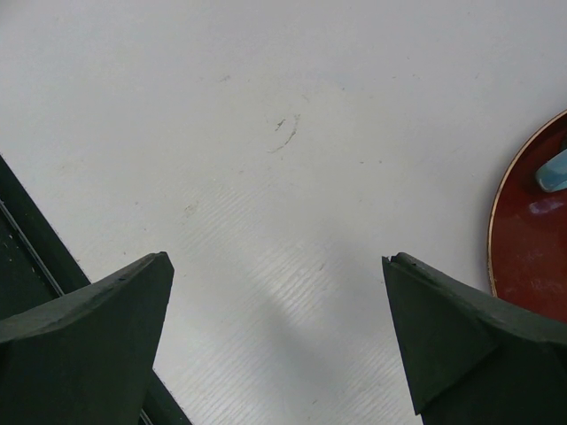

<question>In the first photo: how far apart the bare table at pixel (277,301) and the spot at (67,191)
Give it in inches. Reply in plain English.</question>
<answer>They're about 9.3 in apart.</answer>
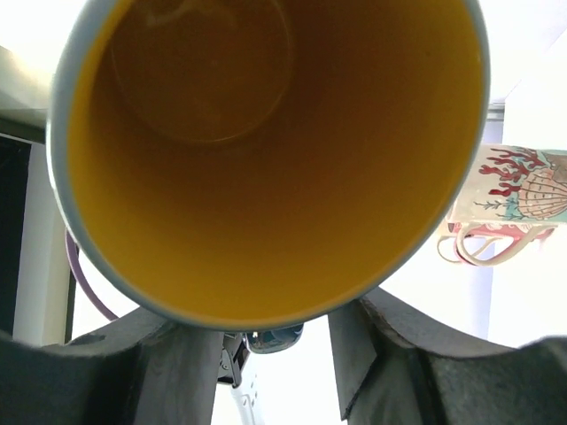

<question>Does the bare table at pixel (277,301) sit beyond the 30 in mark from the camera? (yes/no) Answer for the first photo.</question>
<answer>no</answer>
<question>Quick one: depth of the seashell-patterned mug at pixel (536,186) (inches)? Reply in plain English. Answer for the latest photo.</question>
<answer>It's roughly 14.6 in from the lens.</answer>
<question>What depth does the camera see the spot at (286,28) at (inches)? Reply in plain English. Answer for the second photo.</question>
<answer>That's 5.6 in.</answer>
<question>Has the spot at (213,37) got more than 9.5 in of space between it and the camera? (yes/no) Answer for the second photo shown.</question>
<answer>no</answer>
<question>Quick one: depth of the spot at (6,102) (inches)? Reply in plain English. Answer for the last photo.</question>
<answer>The spot at (6,102) sits about 54.1 in away.</answer>
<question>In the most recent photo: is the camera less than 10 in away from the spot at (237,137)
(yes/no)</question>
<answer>yes</answer>
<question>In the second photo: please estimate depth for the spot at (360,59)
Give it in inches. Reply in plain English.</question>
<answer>Around 4.6 in.</answer>
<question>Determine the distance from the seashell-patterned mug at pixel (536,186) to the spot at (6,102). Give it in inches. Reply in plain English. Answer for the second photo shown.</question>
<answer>I get 65.0 in.</answer>
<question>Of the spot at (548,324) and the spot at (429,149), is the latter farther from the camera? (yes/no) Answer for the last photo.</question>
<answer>no</answer>
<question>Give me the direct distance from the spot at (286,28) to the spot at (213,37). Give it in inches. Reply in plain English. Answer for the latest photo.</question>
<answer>1.1 in</answer>
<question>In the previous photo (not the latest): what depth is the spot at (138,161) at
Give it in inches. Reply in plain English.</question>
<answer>The depth is 14.8 in.</answer>
